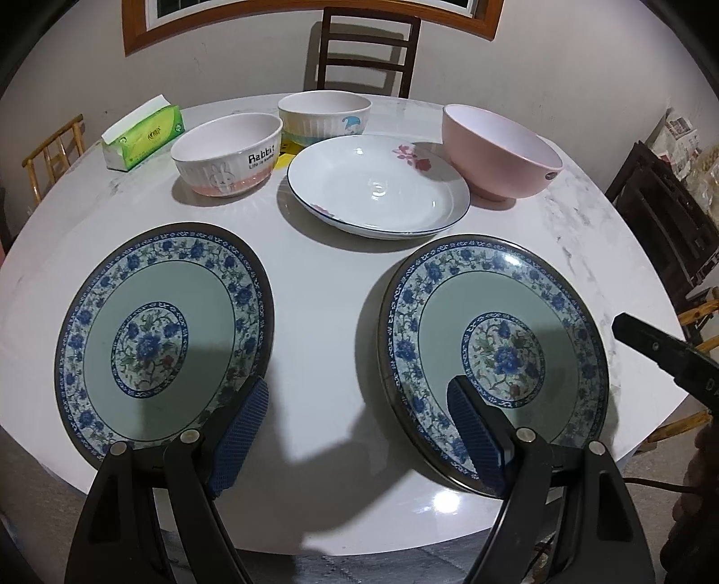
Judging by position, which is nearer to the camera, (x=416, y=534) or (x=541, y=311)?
(x=416, y=534)

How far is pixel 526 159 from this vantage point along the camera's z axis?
19.2 cm

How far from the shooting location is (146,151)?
29.1 cm

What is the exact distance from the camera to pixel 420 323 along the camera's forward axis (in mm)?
176

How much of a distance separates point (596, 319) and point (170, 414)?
1.224ft

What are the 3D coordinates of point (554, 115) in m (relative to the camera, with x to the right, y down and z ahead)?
(1.049, -1.014, 0.929)

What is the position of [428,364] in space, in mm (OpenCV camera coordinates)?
(43, 36, 163)

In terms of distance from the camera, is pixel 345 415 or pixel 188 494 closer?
pixel 188 494

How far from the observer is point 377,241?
22.4 cm

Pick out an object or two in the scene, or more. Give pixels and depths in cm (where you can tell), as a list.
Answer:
- large pink bowl [498, 155]: 20.4 cm
- green tissue pack [144, 133]
- dark wooden chair [367, 64]

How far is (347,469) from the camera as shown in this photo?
0.439 ft

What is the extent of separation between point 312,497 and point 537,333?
7.72 inches

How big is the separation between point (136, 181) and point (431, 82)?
115.6cm

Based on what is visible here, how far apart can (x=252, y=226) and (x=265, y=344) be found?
0.13m

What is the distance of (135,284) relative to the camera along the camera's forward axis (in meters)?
0.17

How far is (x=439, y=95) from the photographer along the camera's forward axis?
91.7cm

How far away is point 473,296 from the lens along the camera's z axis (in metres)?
0.20

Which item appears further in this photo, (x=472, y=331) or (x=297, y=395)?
(x=472, y=331)
